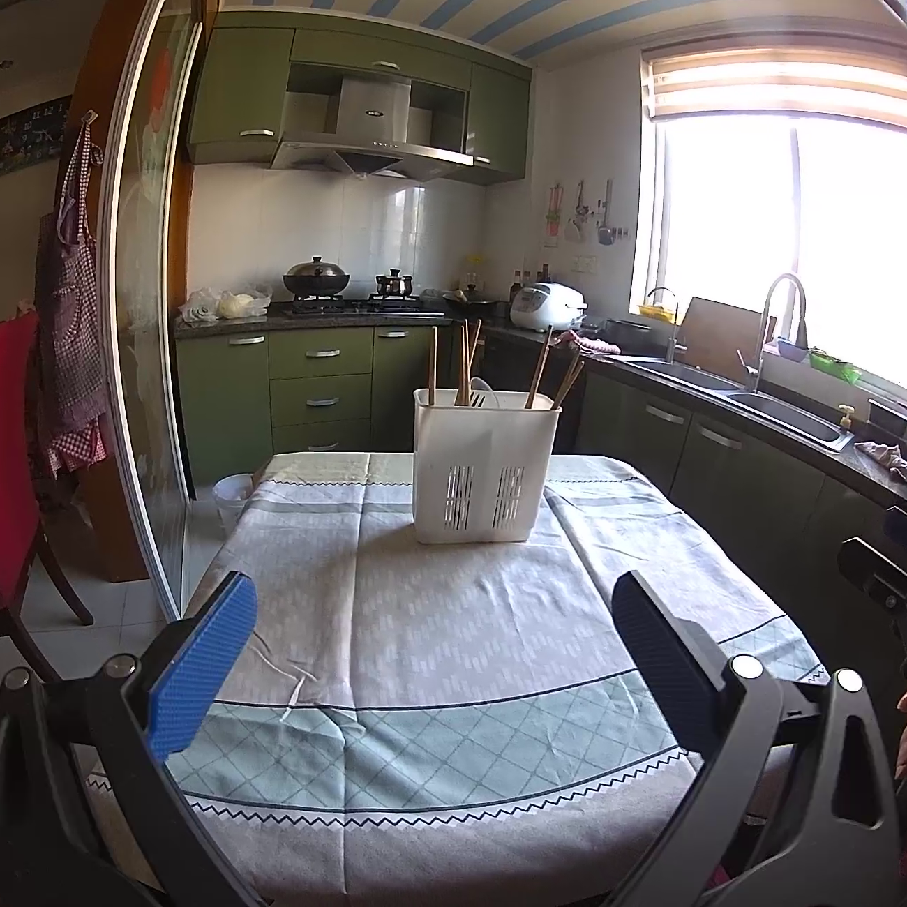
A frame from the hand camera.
what is distance of the white bin at 481,461 to the camera
a. 0.42 m
b. 0.81 m
Answer: a.
Let's figure out how wide the white bin at 481,461 is.
a. 0.14 m
b. 0.24 m
c. 0.08 m
Answer: a.
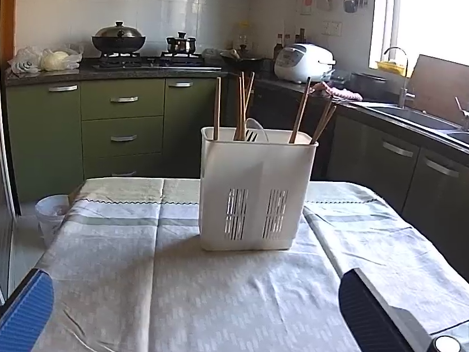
what is distance of the white bin at 252,182 to the camera
a. 0.17 m
b. 0.42 m
c. 0.27 m
d. 0.11 m
Answer: b.
